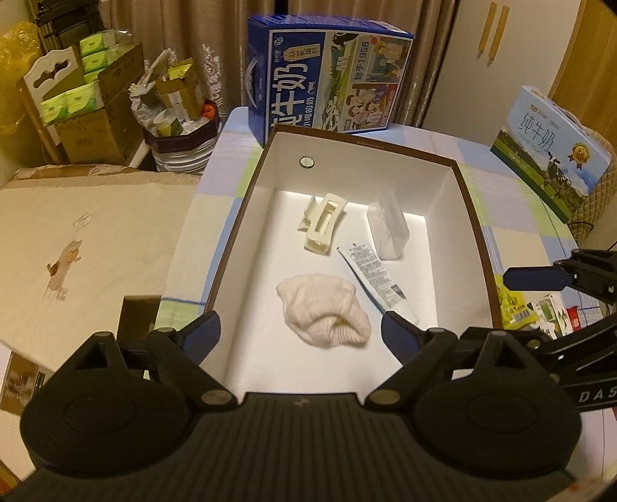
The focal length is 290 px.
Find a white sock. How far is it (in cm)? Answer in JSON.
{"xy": [322, 309], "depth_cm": 27.2}
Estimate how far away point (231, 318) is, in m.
0.273
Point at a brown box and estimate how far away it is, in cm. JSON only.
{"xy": [183, 95], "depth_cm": 82.2}
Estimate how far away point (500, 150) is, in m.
0.565
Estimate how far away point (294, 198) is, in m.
0.422
